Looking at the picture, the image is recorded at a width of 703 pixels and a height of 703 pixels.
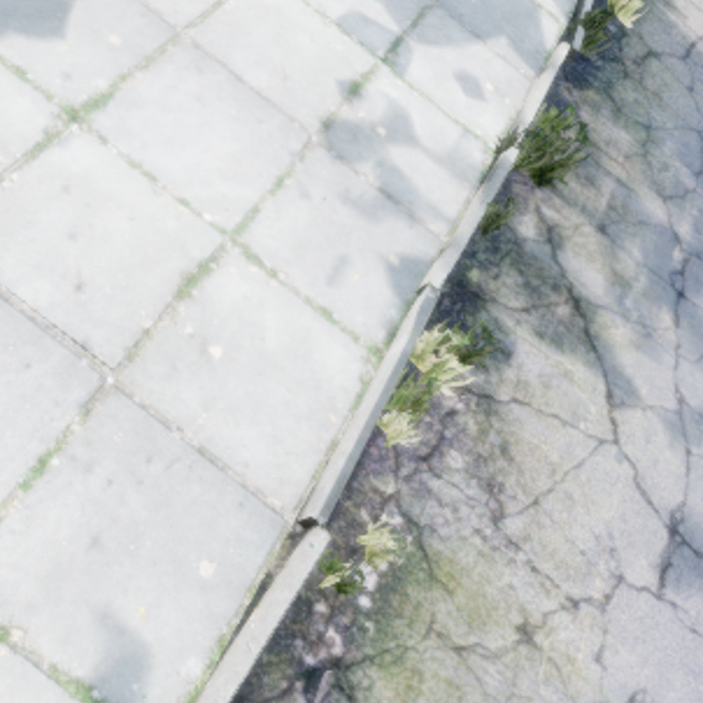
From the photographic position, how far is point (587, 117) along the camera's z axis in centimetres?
582

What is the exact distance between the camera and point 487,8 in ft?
19.1

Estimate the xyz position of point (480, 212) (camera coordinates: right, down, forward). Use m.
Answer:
(0.75, -0.86, 4.54)

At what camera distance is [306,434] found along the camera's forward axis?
3531mm

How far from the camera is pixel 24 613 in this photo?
8.78 feet

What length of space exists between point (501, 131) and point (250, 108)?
1.95m

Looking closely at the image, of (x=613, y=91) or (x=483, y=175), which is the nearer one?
(x=483, y=175)

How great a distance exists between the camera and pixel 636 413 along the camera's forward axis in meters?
4.70

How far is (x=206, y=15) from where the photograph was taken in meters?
4.29

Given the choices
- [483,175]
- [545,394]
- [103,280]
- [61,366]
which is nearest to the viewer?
[61,366]

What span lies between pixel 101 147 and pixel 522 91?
3346 millimetres

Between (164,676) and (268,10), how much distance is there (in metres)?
3.83

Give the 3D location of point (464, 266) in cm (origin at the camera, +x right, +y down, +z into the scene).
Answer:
(65, -54, 450)

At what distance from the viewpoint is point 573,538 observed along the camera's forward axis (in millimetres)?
4077

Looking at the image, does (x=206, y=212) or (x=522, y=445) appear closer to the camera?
(x=206, y=212)

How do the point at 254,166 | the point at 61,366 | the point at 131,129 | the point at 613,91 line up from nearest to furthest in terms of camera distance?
the point at 61,366, the point at 131,129, the point at 254,166, the point at 613,91

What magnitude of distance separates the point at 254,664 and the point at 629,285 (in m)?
3.51

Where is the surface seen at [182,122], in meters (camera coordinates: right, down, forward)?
(-0.93, -1.27, 3.89)

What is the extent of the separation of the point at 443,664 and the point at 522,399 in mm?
1483

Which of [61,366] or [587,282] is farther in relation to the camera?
[587,282]

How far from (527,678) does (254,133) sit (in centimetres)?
303

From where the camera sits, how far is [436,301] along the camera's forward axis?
4.09 m

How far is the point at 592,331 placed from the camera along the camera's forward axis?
189 inches
